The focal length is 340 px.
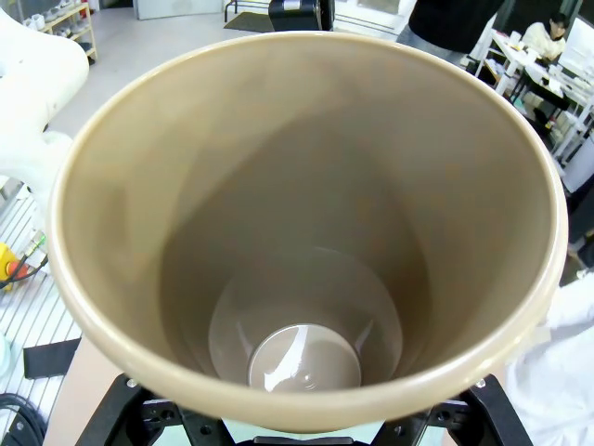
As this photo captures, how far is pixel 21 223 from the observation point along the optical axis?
60.0 centimetres

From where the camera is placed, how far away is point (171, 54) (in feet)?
8.514

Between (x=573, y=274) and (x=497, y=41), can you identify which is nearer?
(x=573, y=274)

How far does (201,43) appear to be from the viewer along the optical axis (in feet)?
9.056

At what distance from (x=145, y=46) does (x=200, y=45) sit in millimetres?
579

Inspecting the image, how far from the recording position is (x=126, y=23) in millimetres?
3090

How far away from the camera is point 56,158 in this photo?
0.418 m

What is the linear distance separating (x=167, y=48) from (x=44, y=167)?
2901 millimetres

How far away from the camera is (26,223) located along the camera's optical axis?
600 millimetres

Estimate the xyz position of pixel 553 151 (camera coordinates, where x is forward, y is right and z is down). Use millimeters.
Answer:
(2117, 2025, -637)

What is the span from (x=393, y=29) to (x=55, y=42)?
3.605 metres

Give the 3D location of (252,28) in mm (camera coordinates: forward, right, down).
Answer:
(3050, -505, -2112)

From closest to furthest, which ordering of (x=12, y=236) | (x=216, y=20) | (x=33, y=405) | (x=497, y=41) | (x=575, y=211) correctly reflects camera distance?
(x=33, y=405)
(x=12, y=236)
(x=575, y=211)
(x=497, y=41)
(x=216, y=20)

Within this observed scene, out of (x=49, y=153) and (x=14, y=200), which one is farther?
(x=14, y=200)

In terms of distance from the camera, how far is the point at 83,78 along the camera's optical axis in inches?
16.95

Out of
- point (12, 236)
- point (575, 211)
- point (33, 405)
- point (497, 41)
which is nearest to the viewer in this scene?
point (33, 405)

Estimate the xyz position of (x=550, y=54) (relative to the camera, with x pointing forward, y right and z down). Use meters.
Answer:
(1.990, 2.105, -1.491)

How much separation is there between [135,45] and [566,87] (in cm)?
379.8

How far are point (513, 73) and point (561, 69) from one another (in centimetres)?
54.9

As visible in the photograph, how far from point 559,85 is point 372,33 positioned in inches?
84.55

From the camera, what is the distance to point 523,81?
1788 mm

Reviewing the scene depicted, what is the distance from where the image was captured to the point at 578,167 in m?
1.922

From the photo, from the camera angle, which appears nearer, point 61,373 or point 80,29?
point 61,373
